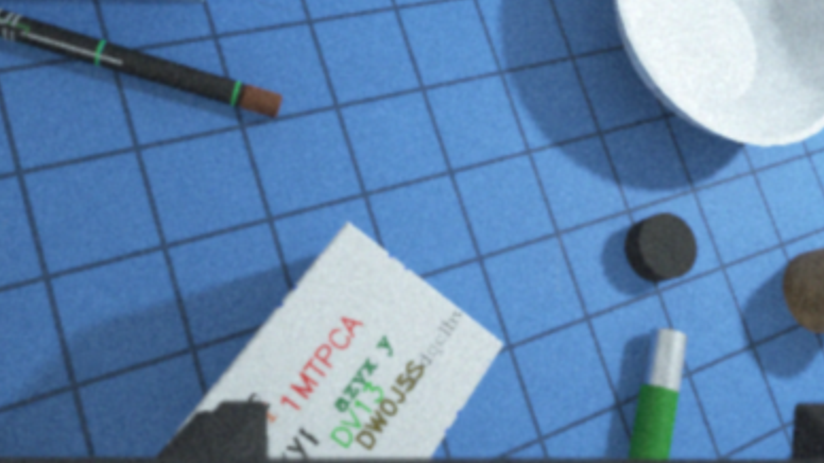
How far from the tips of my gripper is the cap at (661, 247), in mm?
167 mm.
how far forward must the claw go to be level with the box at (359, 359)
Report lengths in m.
0.066 m.
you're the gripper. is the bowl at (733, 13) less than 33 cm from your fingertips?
Yes.
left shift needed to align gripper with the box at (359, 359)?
Yes.
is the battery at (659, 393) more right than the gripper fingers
Yes.
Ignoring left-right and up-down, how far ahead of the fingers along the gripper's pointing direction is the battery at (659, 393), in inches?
5.2 in.
